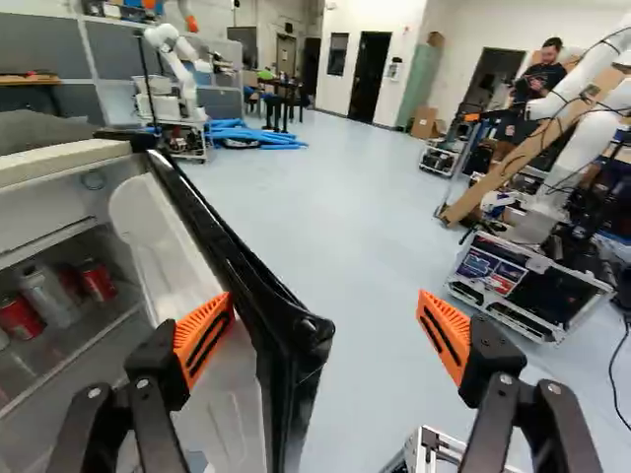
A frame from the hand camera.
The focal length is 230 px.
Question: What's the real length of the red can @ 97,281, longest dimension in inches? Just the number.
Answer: 4.2

